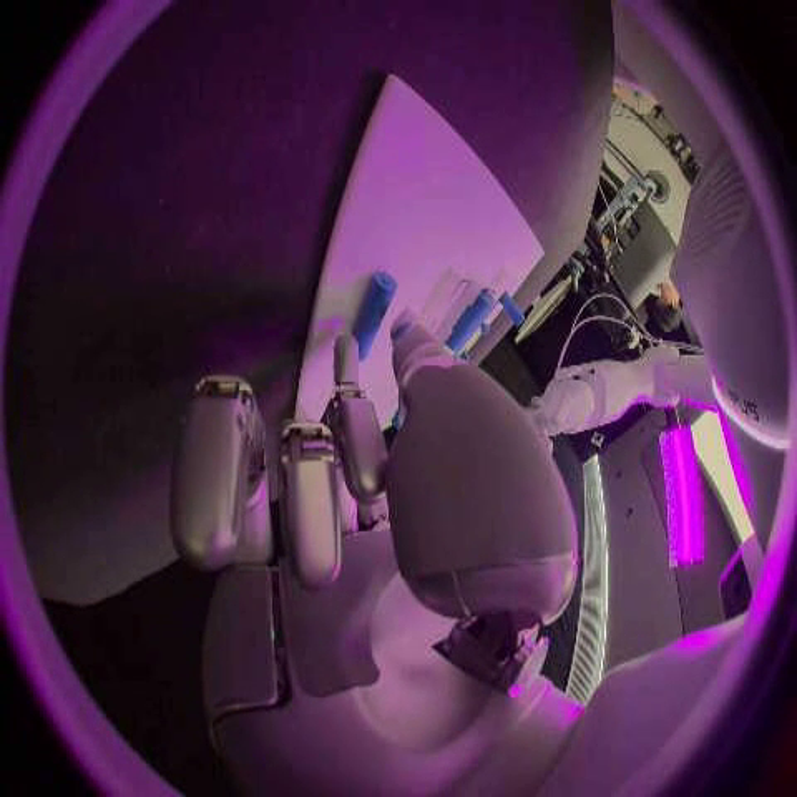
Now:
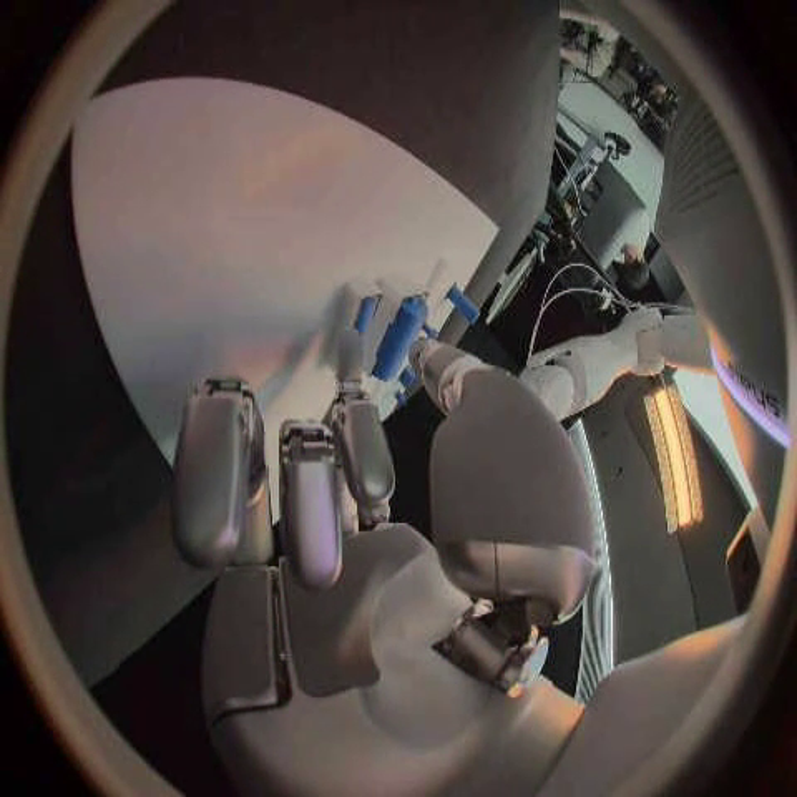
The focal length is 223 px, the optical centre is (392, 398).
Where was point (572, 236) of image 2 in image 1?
[606, 269]
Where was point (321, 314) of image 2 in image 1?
[431, 282]
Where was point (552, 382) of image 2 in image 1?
[574, 395]
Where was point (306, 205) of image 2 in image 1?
[452, 207]
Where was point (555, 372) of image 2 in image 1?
[579, 386]
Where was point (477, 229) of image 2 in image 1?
[529, 249]
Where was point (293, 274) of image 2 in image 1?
[430, 247]
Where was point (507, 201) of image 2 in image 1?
[553, 230]
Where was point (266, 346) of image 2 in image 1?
[398, 290]
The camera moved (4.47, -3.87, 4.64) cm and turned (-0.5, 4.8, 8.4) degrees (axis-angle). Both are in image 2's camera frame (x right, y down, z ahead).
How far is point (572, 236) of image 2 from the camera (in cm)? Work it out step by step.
Same point in image 1: (606, 269)
Lens distortion: too large to triangulate
Depth ≈ 52.0 cm
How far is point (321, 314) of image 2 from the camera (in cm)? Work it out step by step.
Same point in image 1: (431, 282)
Lens distortion: too large to triangulate
Depth ≈ 11.6 cm
